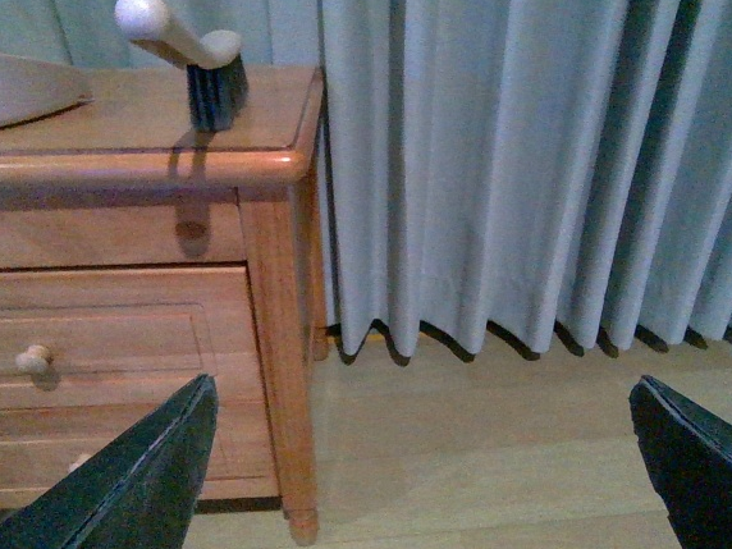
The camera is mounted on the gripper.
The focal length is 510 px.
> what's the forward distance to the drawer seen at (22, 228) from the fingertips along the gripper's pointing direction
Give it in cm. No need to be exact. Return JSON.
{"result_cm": 29}
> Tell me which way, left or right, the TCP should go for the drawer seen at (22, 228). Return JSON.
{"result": "left"}
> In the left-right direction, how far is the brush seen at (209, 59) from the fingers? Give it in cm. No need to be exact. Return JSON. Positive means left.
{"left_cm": 14}
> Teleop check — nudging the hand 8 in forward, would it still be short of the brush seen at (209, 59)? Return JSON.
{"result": true}
